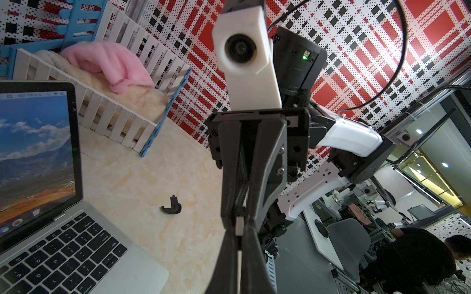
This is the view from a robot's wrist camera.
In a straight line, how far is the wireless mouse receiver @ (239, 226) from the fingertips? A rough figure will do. 1 cm
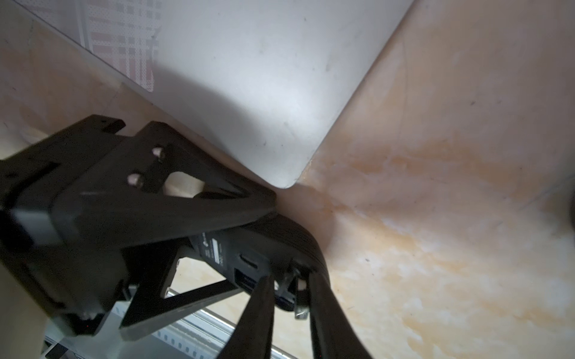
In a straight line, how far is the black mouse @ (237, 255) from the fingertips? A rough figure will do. 4 cm
